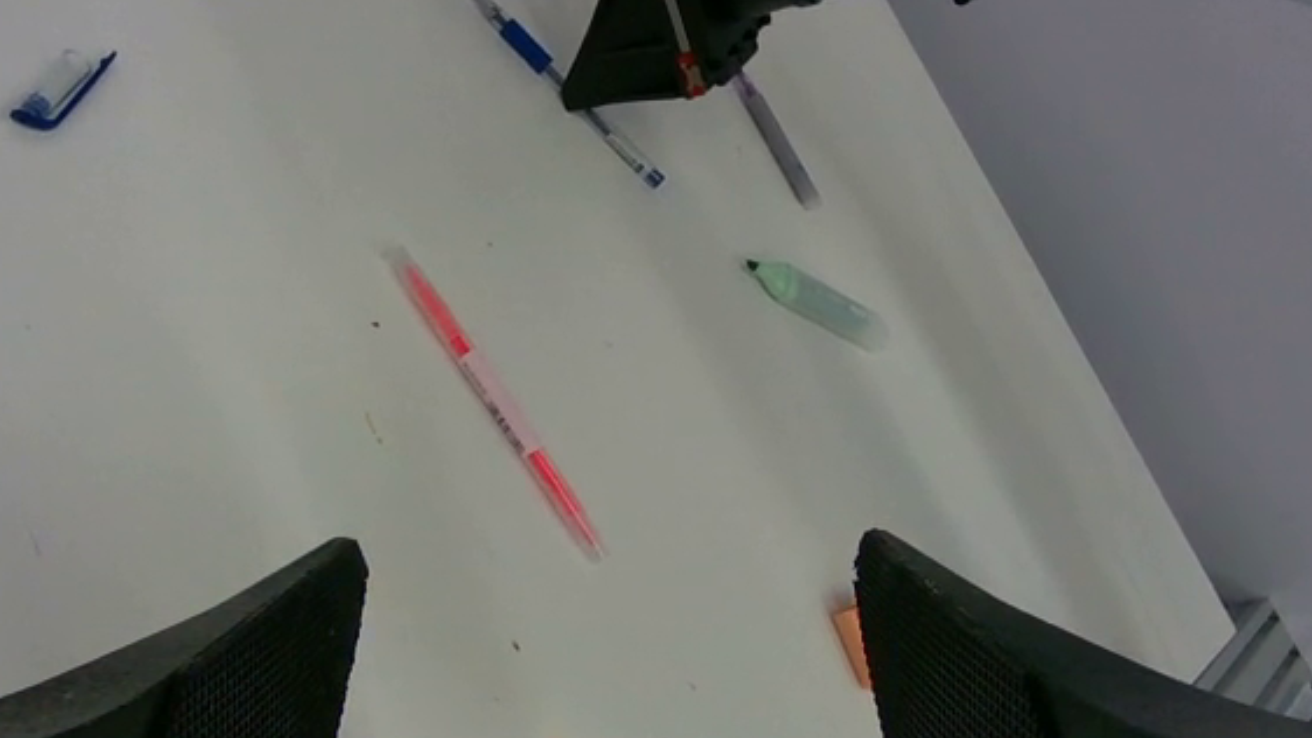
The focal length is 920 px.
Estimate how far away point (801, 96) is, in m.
0.617
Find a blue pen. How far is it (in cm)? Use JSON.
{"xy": [510, 29], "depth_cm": 46.6}
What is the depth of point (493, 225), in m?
0.418
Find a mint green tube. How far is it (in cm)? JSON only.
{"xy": [794, 290], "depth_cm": 51.0}
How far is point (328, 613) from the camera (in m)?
0.131
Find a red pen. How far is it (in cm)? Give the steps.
Location: (421, 290)
Opposite edges: (395, 250), (601, 554)
Size in the image = sqrt((601 - 395)^2 + (554 - 250)^2) = 367 px
Real size ≈ 15.3 cm
Distance from the camera = focal length * real size / size in the image = 920 * 15.3 / 367 = 38.4 cm
